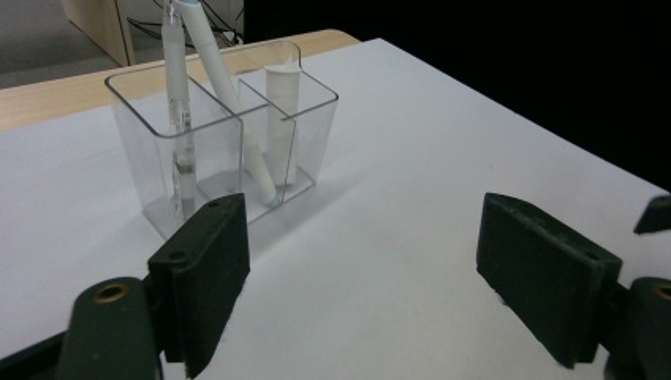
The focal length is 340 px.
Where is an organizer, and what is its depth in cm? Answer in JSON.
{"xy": [193, 165], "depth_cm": 17.6}
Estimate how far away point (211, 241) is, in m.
0.07
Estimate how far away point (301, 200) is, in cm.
28.3
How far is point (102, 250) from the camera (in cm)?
21.7
